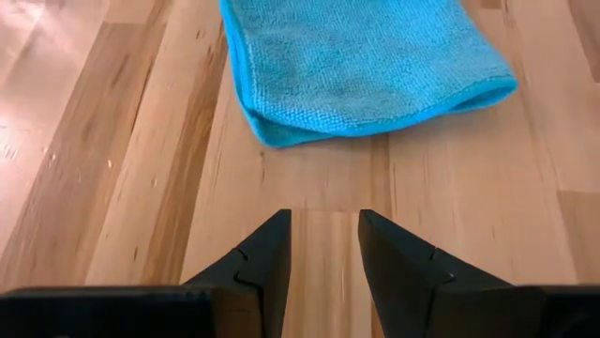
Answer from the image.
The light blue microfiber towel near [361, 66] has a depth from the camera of 16.9cm.
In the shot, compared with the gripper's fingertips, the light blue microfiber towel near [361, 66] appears higher.
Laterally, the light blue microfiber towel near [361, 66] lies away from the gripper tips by 2.3cm to the right.
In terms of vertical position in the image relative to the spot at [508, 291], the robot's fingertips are further up.
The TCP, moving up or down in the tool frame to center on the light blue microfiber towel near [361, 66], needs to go 5.3cm up.
